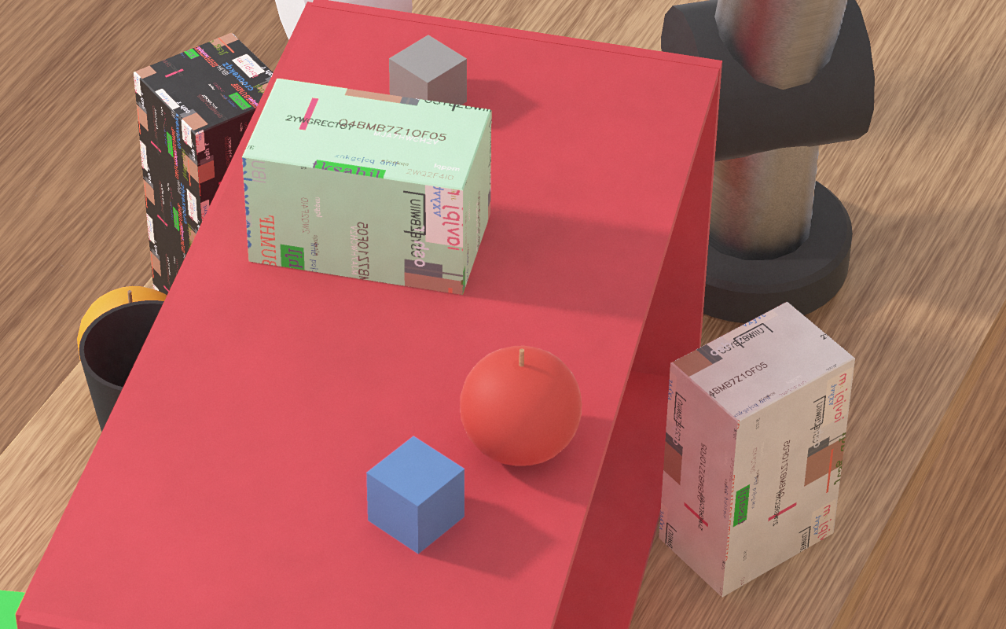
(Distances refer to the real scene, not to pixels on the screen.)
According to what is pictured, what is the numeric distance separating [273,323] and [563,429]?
19.2cm

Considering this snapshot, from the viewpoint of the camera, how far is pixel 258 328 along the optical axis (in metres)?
1.613

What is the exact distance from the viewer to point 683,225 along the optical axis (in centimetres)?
186.9

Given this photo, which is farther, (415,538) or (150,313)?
(150,313)

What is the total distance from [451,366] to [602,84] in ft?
0.837

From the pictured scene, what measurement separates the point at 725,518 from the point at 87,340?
404 millimetres

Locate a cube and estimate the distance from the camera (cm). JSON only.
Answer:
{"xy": [429, 73], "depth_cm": 172.4}

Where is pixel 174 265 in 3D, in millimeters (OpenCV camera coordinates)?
(-214, -32, 1966)

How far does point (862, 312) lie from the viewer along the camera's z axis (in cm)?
201.7

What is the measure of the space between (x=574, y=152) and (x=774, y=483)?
23.7 centimetres

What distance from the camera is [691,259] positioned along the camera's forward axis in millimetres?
1887

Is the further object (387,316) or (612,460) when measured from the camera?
(612,460)

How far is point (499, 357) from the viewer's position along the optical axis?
1.518 meters

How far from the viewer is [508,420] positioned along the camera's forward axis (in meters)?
1.501

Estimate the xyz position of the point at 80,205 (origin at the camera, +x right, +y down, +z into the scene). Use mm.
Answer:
(-463, -119, 3307)

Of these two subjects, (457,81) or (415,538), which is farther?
(457,81)

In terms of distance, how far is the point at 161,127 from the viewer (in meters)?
1.889

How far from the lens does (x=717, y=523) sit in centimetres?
179.4
